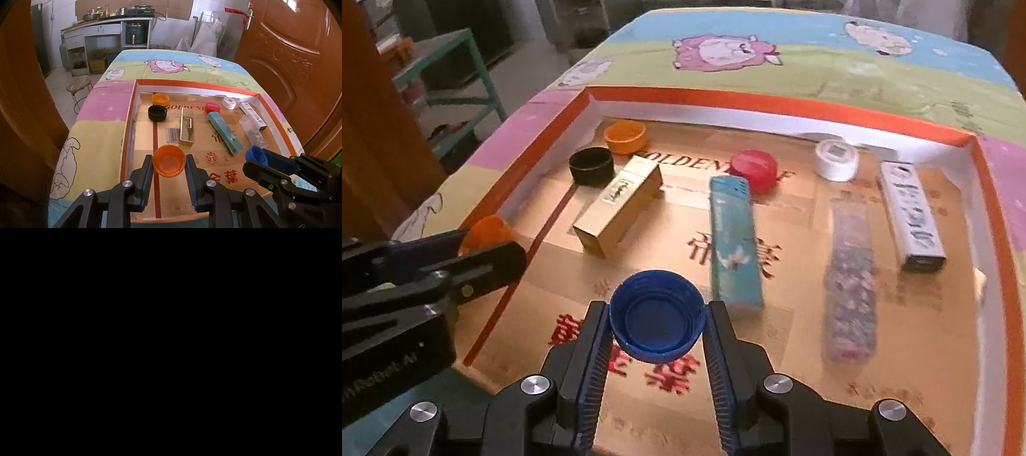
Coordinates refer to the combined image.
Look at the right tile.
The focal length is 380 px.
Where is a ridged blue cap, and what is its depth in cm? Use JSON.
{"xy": [657, 323], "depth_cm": 12.0}
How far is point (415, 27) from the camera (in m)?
1.872
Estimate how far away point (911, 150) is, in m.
0.215
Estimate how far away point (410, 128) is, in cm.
26.6
